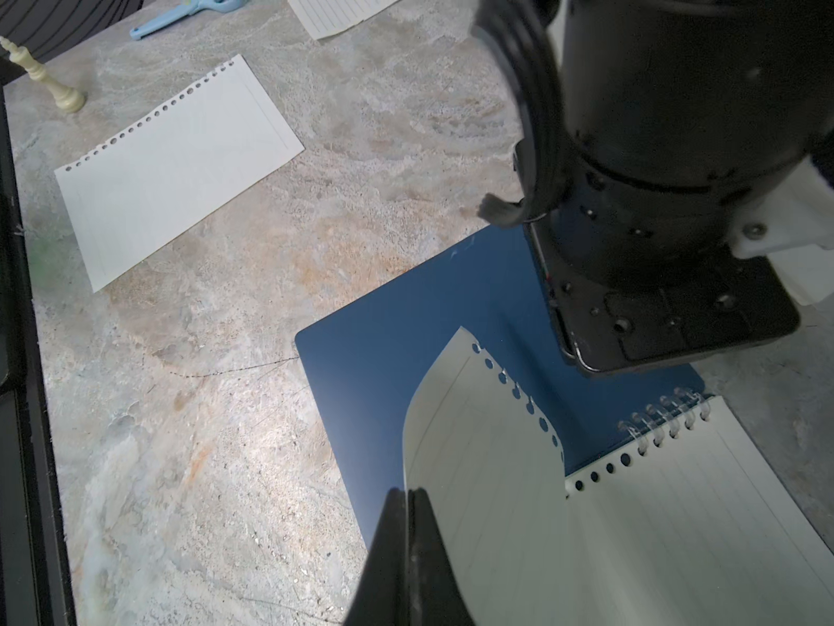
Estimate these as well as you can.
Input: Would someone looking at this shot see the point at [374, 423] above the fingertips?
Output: yes
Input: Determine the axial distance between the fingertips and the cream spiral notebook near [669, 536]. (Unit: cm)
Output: 5.6
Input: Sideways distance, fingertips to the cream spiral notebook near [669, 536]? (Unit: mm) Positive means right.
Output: +144
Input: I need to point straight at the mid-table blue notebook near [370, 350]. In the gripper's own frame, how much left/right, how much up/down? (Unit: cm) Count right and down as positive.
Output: (-1.9, +4.2)
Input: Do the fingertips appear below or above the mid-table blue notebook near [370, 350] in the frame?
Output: below
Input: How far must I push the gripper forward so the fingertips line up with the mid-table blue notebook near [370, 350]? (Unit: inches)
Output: 5.5
